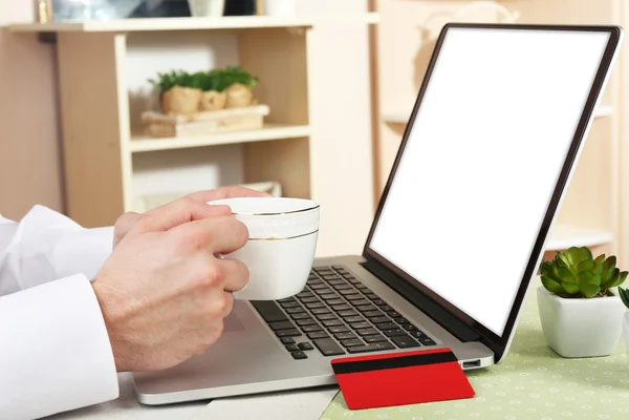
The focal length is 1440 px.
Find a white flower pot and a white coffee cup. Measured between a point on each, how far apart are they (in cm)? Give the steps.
White flower pot: pixel (581, 323), depth ≈ 95.4 cm
White coffee cup: pixel (275, 245), depth ≈ 93.3 cm
Difference in the image plane ≈ 20.9 cm
Depth difference = 95.4 - 93.3 = 2.1 cm
Distance = sqrt(difference in the image plane^2 + depth difference^2) = sqrt(20.9^2 + 2.1^2) = 21.0 cm
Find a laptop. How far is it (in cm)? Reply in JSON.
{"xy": [431, 222], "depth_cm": 108.4}
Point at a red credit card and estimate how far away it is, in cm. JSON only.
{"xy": [400, 378], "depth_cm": 91.0}
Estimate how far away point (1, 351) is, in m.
0.887
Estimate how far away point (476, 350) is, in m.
0.946
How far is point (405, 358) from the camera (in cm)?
92.8
